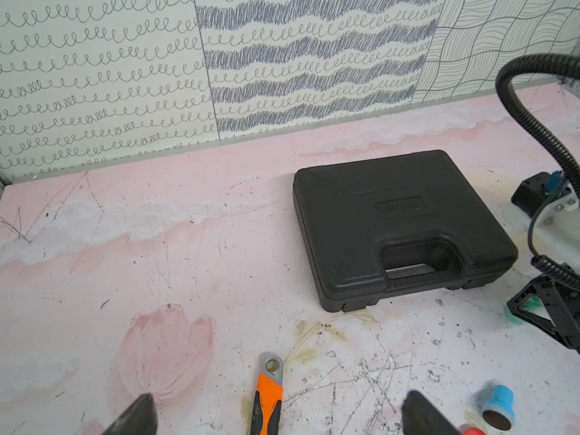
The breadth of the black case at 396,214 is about 9.2 in.
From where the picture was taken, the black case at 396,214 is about 15.0 in away.
